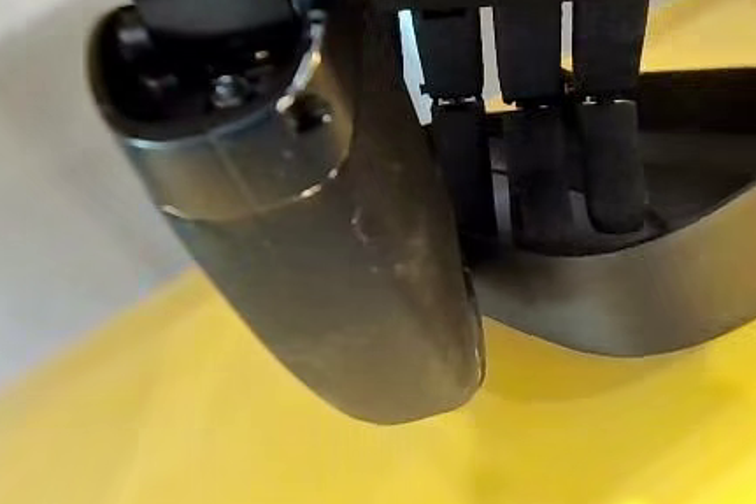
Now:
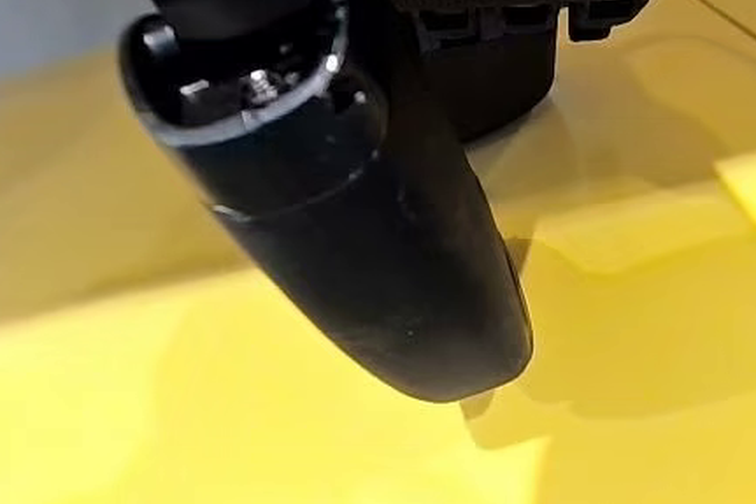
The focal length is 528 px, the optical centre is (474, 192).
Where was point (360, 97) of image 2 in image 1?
on the gripper
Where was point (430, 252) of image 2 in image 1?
on the gripper
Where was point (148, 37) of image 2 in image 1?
on the gripper
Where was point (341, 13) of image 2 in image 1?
on the gripper
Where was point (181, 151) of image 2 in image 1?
on the gripper
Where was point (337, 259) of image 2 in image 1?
on the gripper
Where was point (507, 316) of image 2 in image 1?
on the gripper
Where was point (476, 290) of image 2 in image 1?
on the gripper
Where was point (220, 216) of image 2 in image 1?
on the gripper
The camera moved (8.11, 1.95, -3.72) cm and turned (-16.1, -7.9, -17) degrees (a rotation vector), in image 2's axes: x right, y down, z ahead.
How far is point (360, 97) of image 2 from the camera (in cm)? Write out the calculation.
In image 1: it moves with the camera, so can't triangulate
Depth by eye ≈ 5.0 cm
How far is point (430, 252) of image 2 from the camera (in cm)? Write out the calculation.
In image 1: it moves with the camera, so can't triangulate
Depth by eye ≈ 6.2 cm
